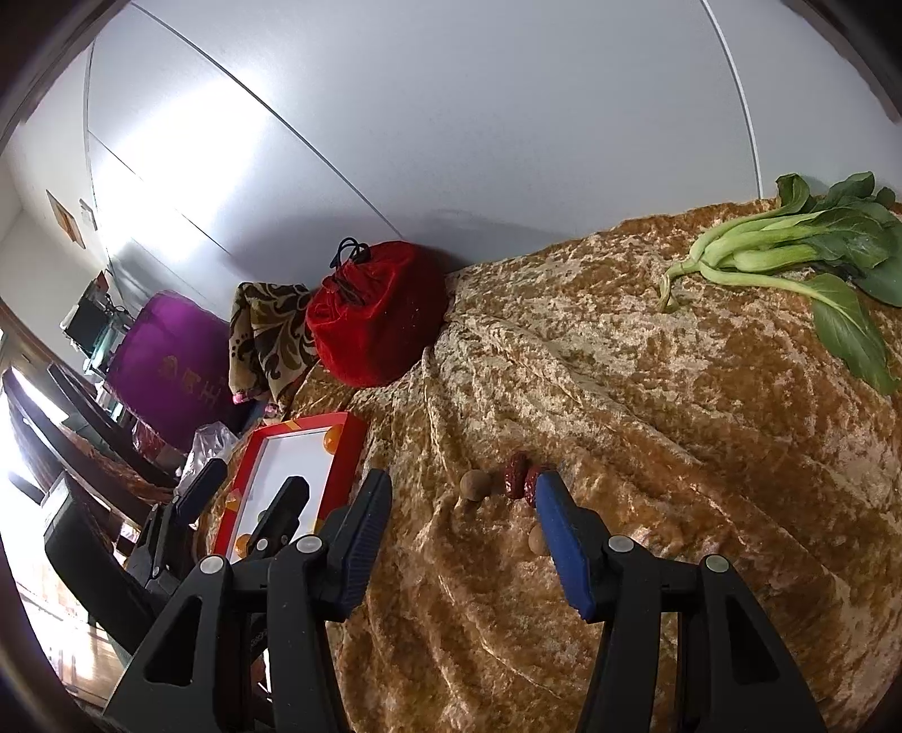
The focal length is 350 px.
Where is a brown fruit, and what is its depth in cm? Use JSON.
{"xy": [514, 472], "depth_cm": 22.3}
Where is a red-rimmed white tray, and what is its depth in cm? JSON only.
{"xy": [280, 451], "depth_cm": 44.2}
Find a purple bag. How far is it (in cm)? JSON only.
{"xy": [167, 372], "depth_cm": 45.7}
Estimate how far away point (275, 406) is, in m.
0.489
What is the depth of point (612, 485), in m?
0.184
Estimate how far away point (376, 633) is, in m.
0.210
